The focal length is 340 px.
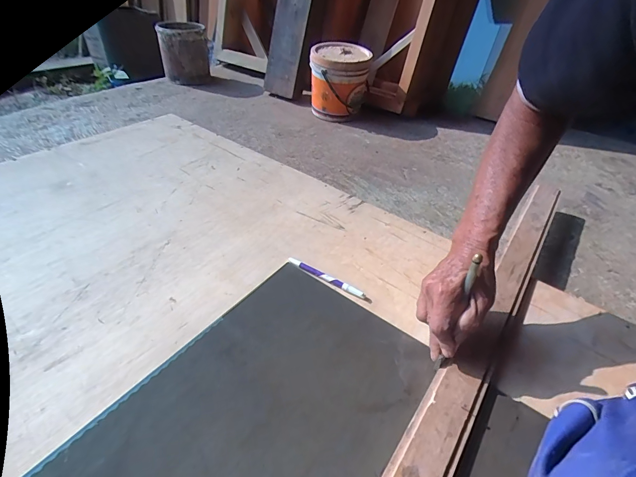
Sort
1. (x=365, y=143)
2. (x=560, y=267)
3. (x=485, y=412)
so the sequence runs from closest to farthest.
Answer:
(x=485, y=412)
(x=560, y=267)
(x=365, y=143)

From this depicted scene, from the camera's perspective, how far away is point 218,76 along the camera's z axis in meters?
1.418

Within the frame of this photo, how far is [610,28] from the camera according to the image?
226 mm

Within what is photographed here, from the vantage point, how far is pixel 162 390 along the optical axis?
15.79 inches

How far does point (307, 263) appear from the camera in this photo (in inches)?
22.72

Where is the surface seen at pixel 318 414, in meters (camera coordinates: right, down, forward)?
(0.001, 0.204, 0.395)

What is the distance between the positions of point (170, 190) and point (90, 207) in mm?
147

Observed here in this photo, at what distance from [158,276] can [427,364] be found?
1.405 ft

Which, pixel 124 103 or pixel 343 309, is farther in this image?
pixel 124 103

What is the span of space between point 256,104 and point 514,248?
3.208 ft

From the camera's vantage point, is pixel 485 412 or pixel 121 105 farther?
pixel 121 105

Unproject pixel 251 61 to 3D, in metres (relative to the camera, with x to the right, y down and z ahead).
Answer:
(-0.290, -0.765, 1.474)

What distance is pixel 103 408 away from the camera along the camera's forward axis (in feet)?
1.262

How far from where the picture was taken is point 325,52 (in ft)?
3.520

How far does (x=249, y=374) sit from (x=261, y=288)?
138 millimetres

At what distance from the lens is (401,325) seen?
49.6cm

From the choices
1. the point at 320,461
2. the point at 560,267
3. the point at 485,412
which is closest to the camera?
the point at 320,461

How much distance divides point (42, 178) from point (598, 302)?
43.59 inches

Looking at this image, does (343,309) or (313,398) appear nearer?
(313,398)

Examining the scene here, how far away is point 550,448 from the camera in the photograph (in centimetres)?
22.8

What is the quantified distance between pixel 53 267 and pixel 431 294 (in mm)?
570

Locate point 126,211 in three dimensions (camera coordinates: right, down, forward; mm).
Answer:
(-370, -51, 654)

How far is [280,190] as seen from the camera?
73.8 cm
